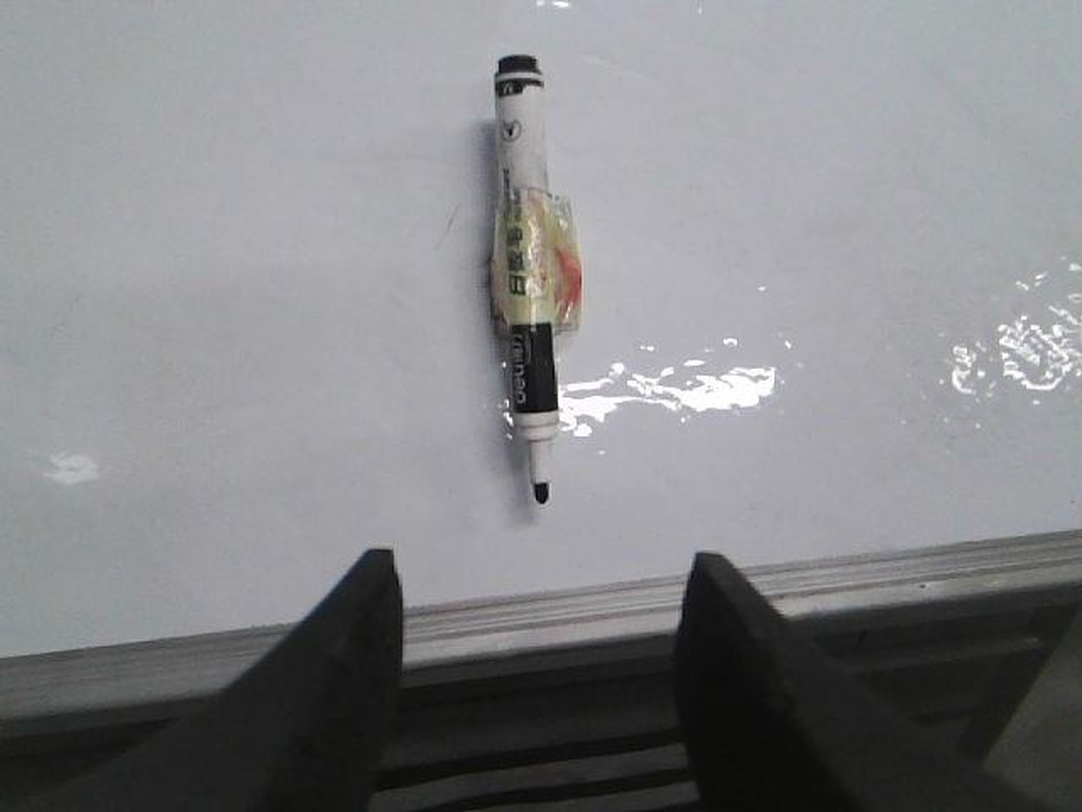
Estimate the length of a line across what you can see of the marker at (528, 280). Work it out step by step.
Physical size ≈ 13.8 cm
Edges: (516, 56), (541, 503)
Size in pixels = √((541 - 516)² + (503 - 56)²) = 448 px
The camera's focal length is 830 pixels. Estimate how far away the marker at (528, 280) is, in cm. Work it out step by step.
Distance from the camera = focal length × physical size / size in pixels = 830 × 13.8 / 448 = 25.6 cm
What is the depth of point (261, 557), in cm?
27.3
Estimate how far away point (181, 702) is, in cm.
26.6
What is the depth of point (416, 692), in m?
0.29
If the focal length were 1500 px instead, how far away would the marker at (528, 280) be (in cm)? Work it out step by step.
Distance from the camera = focal length × physical size / size in pixels = 1500 × 13.8 / 448 = 46.2 cm
